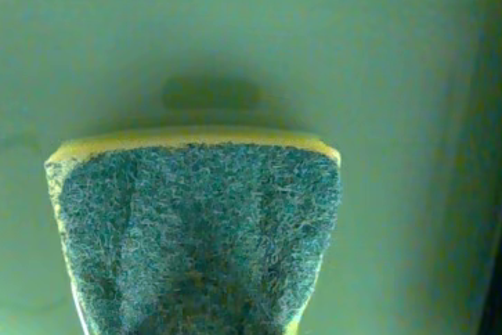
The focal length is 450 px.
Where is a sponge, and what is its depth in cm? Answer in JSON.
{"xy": [197, 205], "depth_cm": 8.0}
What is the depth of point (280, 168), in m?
0.080
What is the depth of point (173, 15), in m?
0.096
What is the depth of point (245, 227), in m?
0.081
